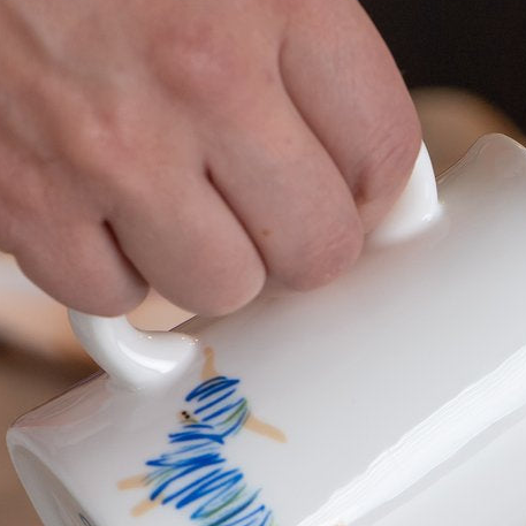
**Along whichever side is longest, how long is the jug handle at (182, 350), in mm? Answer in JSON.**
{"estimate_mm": 73}

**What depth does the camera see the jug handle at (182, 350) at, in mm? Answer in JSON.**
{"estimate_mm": 621}

